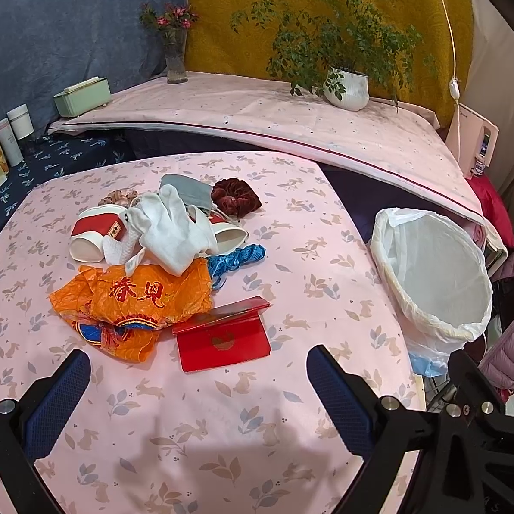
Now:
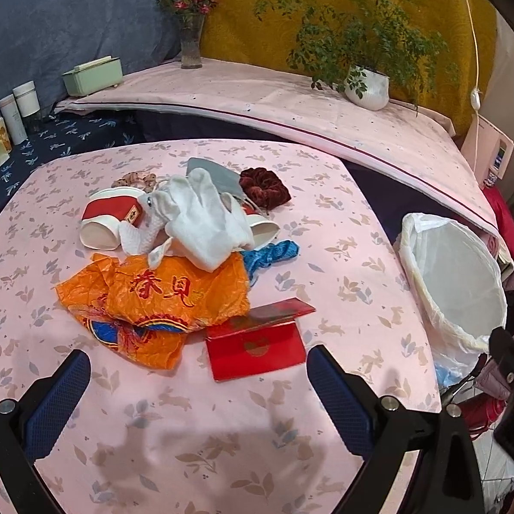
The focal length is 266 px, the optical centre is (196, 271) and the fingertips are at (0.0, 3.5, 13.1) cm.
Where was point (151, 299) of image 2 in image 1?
[127, 301]
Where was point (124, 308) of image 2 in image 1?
[105, 311]
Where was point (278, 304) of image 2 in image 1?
[242, 302]
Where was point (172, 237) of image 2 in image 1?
[144, 247]
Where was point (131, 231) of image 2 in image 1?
[114, 244]
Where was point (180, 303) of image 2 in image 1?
[152, 304]
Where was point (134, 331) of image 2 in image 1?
[115, 331]
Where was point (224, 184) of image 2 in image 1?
[195, 196]
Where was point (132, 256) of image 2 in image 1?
[113, 266]
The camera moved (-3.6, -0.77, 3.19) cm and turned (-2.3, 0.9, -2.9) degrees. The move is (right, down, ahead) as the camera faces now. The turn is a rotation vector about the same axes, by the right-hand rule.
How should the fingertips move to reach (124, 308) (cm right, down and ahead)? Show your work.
Same point in image 1: (105, 311)
Lens distortion: too large to triangulate
Depth ≈ 23.3 cm
Right of the camera ≈ -6.5 cm
Down from the camera ≈ 3.4 cm
From the fingertips = (right, down, depth) - fingertips = (-6.5, 3.4, 23.3) - (0.0, 3.5, 13.1) = (-6.5, -0.1, 10.2) cm
Between the fingers? no
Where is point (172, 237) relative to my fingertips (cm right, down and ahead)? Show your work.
Same point in image 1: (144, 247)
Lens distortion: small
Without the rotation = (144, 247) rotated by (2.3, -0.9, 2.9) degrees = (141, 233)
Parallax in x = 141 - 172 = -31 px
Pixels from centre = 141 - 196 = -55 px
Depth = (focal length * move right - pixels from centre * move ahead) / parallax = (266 * (-3.6) - (-55) * 3.19) / (-31) = (-957.6 - (-175.45)) / (-31) = -782.15 / (-31) = 25.2 cm
Right of the camera = (x - centre x) * depth / focal length = (172 - 196) * 25.2 / 266 = -2.3 cm
Down from the camera = (y - centre y) * depth / focal length = (237 - 271) * 25.2 / 266 = -3.2 cm
From the fingertips = (right, down, depth) - fingertips = (-2.3, -3.2, 25.2) - (0.0, 3.5, 13.1) = (-2.3, -6.7, 12.1) cm
Between the fingers? no
